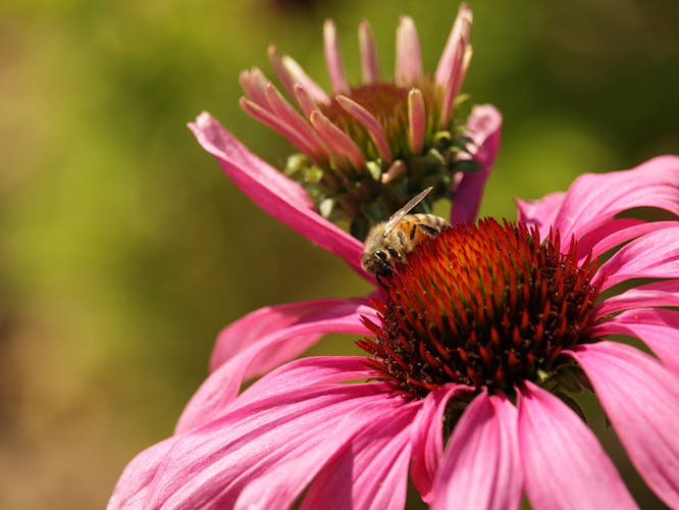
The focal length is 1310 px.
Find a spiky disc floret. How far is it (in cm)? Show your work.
Location: (481, 309)
Edge pixels: (363, 348), (593, 272)
Span in the image = √((593 - 363)² + (348 - 272)²) = 242 px
Real span ≈ 3.1 cm
Depth = focal length × real span / span in the image = 1310 × 3.1 / 242 = 16.8 cm
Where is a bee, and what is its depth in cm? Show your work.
Location: (399, 237)
Edge pixels: (363, 267), (431, 190)
Span in the image = √((431 - 363)² + (267 - 190)²) = 103 px
Real span ≈ 1.4 cm
Depth = focal length × real span / span in the image = 1310 × 1.4 / 103 = 17.8 cm
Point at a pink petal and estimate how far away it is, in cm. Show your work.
Location: (266, 447)
Edge pixels: (148, 494), (388, 396)
Span in the image = √((388 - 148)² + (494 - 396)²) = 259 px
Real span ≈ 3.1 cm
Depth = focal length × real span / span in the image = 1310 × 3.1 / 259 = 15.7 cm
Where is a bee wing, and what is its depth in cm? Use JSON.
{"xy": [405, 210], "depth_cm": 17.8}
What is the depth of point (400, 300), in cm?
17.1
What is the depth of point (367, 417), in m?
0.154
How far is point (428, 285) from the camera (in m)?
0.169
